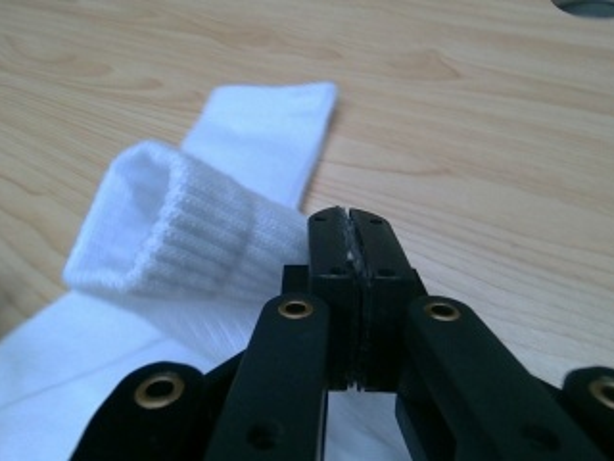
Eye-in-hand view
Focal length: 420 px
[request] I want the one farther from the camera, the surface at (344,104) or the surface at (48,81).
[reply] the surface at (48,81)
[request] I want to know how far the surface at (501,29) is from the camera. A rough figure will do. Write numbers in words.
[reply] twenty-two centimetres
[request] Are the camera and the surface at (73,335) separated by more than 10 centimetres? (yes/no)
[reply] yes
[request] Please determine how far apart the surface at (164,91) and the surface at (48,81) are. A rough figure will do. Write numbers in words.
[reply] ten centimetres
